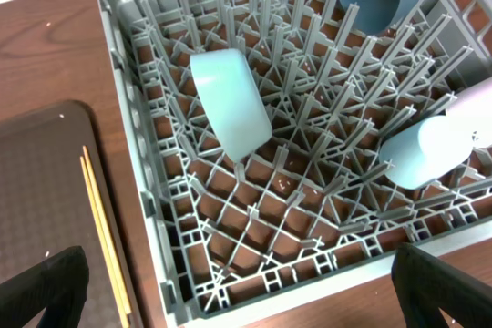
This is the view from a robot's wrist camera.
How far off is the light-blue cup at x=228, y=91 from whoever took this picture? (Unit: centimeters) 25.2 centimeters
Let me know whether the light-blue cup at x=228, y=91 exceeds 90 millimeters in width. no
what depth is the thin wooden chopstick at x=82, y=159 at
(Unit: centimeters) 42.6 centimeters
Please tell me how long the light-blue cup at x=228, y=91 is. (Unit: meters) 0.101 meters
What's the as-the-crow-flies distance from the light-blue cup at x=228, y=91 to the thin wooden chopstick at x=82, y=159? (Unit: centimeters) 28.6 centimeters
